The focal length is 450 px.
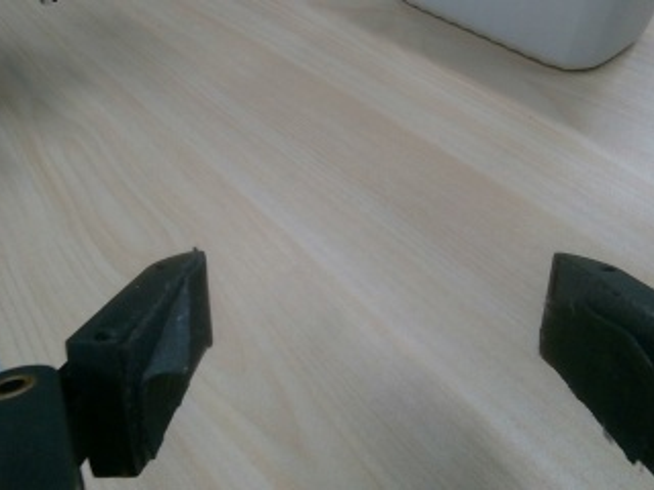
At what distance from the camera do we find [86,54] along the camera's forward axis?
0.937ft

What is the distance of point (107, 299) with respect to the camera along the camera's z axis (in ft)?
0.571

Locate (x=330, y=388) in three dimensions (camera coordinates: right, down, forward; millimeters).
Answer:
(1, 47, 146)

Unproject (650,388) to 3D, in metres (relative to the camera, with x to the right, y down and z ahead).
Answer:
(0.051, 0.023, 0.068)

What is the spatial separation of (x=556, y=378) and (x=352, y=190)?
0.348ft

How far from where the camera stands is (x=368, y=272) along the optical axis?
0.558 feet

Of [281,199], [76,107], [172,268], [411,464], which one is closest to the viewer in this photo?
[172,268]

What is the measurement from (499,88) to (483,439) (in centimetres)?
17.2

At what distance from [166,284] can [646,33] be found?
290mm

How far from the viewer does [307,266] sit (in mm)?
174

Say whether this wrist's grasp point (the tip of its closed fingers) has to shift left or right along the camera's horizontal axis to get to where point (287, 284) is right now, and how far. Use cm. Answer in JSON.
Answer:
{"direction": "left", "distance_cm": 2.6}

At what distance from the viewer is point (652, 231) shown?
168 mm

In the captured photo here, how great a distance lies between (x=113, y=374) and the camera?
0.211ft

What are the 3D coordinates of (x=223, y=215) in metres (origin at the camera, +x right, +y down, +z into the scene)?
(-0.045, -0.013, 0.194)

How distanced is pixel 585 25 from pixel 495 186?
93 mm

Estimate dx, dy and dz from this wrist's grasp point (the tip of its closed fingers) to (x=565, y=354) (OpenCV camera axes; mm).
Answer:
(37, 16, -24)

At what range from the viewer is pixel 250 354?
0.155 m

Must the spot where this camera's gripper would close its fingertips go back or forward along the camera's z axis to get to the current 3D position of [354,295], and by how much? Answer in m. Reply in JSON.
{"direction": "forward", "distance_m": 0.053}

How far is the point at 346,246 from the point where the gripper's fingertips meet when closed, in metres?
0.066

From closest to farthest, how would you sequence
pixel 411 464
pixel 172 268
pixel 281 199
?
pixel 172 268
pixel 411 464
pixel 281 199

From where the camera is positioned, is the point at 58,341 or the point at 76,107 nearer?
the point at 58,341

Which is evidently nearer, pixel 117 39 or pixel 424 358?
pixel 424 358

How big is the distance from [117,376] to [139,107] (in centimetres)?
21.8

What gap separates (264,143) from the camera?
21.8 centimetres

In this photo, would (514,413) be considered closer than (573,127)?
Yes

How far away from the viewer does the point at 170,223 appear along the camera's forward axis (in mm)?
194

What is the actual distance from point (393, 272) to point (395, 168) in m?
0.055
